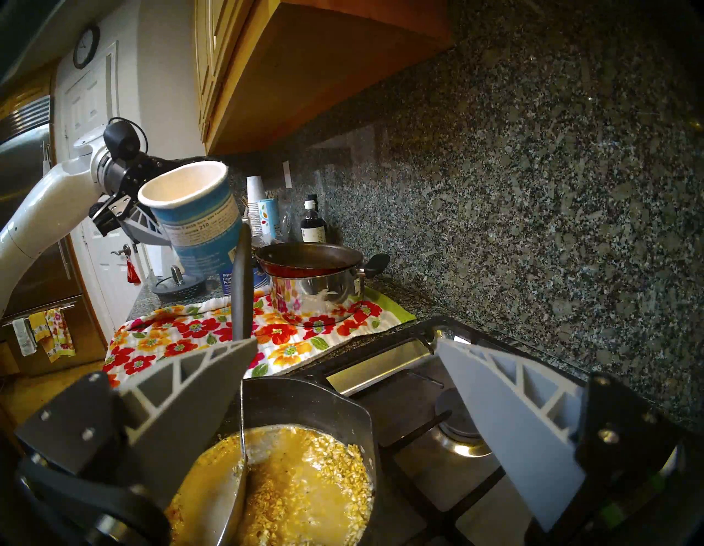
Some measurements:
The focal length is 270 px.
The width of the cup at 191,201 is 61 mm.
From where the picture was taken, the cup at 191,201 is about 186 mm away.
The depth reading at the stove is 187 mm.
